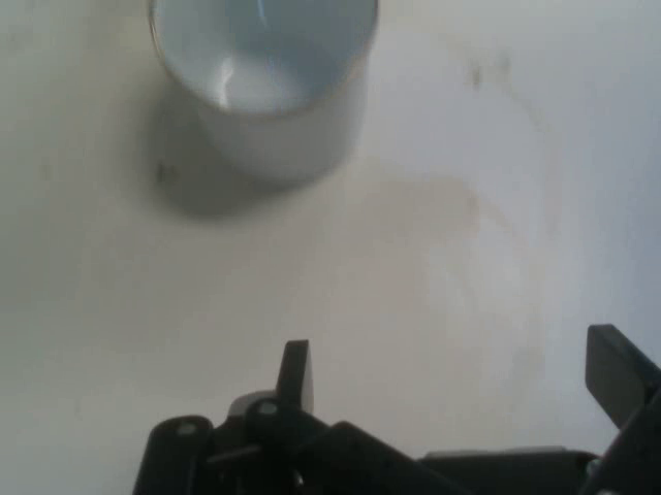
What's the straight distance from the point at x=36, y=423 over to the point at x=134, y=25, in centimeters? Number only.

25

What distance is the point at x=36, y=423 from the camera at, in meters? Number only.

0.34

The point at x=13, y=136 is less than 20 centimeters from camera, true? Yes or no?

No.

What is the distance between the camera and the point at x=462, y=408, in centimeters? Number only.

34

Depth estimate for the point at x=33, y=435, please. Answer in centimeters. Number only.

34

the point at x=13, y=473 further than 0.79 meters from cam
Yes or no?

No.

